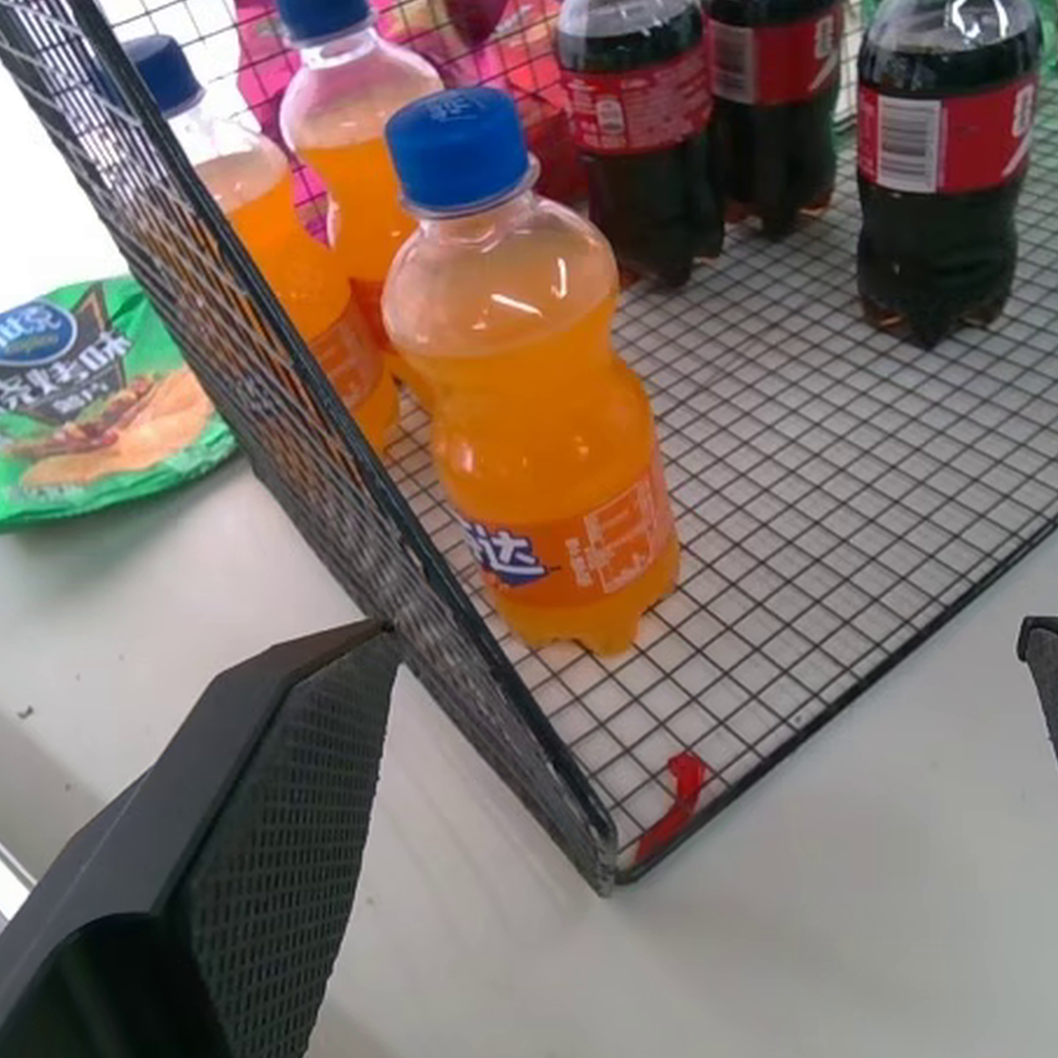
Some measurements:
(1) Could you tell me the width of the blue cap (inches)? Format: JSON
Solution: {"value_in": 1.1}
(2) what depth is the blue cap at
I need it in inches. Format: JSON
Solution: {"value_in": 7.3}
